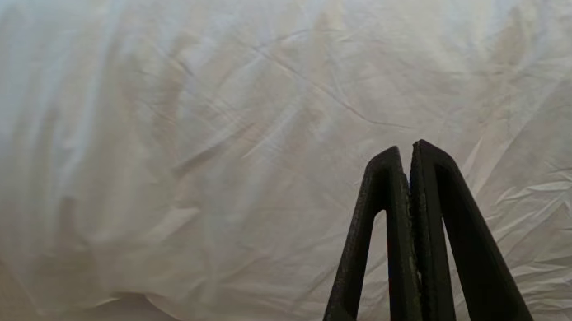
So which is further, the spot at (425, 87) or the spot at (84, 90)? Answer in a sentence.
As for the spot at (425, 87) and the spot at (84, 90), the farther away is the spot at (84, 90).
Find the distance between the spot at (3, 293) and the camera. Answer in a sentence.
The spot at (3, 293) appears at a camera distance of 0.977 m.
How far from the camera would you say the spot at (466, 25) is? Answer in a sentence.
Relative to the camera, the spot at (466, 25) sits at a depth of 0.408 m.
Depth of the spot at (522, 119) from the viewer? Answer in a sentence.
The range from the camera to the spot at (522, 119) is 0.409 m.
